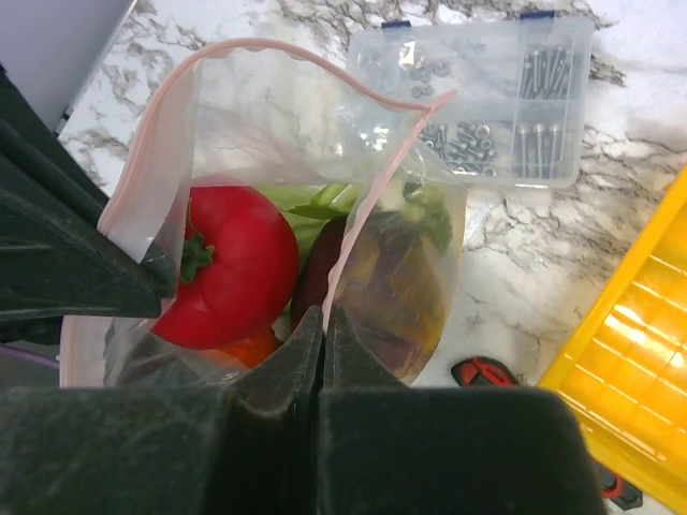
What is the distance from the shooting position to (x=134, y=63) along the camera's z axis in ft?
1.727

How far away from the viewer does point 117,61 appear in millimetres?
536

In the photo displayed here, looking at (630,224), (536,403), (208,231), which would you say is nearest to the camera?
(536,403)

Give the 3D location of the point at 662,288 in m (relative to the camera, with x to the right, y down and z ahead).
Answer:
(0.247, 0.022, 0.325)

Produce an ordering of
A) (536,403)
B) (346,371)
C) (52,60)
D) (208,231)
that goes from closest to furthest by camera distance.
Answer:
(536,403), (346,371), (208,231), (52,60)

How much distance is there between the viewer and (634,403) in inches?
12.73

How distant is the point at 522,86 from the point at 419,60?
100mm

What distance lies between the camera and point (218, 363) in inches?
7.77

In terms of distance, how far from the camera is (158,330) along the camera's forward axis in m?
0.177

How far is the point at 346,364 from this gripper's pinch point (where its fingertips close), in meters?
0.058

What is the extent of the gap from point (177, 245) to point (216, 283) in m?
0.028

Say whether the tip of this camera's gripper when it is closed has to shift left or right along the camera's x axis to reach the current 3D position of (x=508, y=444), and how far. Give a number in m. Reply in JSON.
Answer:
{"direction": "right", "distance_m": 0.018}

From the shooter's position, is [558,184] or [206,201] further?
[558,184]

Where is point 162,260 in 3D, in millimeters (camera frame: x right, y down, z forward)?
(-62, 0, 142)

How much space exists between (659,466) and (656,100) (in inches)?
11.27

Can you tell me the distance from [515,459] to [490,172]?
371 millimetres

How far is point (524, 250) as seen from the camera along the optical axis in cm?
36.2

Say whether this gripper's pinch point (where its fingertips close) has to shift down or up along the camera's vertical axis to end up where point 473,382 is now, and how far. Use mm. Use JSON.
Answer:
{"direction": "down", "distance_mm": 82}

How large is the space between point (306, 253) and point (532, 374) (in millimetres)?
246

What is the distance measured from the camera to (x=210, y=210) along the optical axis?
0.576 ft

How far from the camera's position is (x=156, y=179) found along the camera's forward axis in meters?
0.138

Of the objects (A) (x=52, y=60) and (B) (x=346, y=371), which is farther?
(A) (x=52, y=60)

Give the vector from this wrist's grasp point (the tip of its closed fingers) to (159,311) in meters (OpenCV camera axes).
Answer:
(-0.055, -0.003, -0.012)

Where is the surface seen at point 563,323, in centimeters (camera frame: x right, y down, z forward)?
(17.9, 5.3, 34.6)

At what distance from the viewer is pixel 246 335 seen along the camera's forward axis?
186mm

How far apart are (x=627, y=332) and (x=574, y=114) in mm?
180
